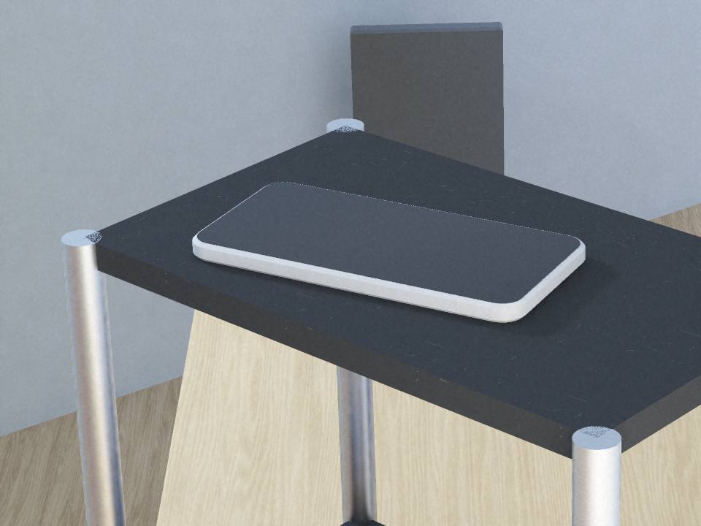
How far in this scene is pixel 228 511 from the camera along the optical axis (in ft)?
5.601

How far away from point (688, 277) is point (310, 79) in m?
2.877

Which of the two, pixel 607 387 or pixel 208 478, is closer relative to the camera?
pixel 607 387

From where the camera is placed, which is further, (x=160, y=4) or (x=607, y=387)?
(x=160, y=4)

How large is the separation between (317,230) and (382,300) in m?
0.059

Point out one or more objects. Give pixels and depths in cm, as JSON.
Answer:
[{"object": "phone", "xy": [392, 250], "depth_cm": 102.1}]

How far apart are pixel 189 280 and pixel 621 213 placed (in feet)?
0.621

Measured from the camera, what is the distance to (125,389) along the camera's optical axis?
3856 millimetres

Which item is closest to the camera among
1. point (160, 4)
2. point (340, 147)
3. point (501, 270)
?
point (501, 270)

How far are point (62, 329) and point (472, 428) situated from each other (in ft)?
6.619

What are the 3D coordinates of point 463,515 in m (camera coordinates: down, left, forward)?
(0.171, -0.076, 1.691)

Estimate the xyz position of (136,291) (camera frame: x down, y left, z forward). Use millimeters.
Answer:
(43, 327, 3806)

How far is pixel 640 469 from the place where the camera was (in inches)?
68.51

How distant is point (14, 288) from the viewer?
3678mm

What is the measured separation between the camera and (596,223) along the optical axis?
41.70 inches

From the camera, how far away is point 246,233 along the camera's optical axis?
1.041m

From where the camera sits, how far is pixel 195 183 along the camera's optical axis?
3802mm

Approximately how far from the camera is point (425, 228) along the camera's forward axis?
1040 millimetres
